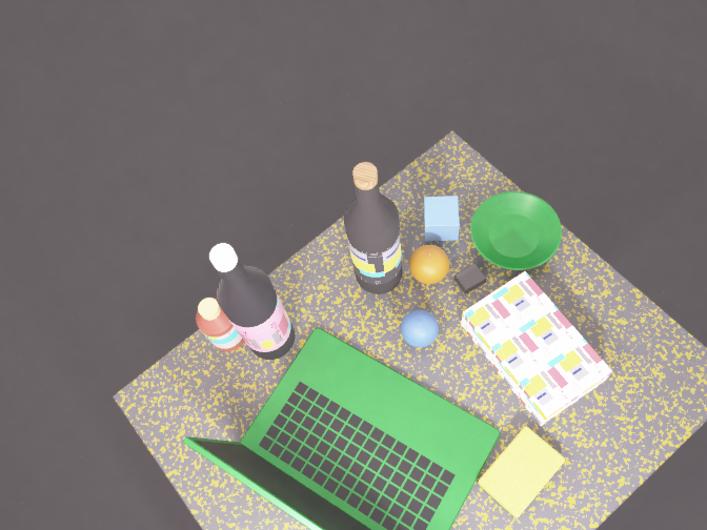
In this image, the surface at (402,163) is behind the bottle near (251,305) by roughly 113.1 cm.
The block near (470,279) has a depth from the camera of 108.0 cm.
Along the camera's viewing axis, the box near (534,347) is 98.7 cm out.
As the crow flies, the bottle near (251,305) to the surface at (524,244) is 46.9 cm.
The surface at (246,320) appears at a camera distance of 91.4 cm.
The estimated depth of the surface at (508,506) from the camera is 93.2 cm.
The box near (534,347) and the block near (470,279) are 15.3 cm apart.
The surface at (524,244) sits 111.4 cm from the camera.
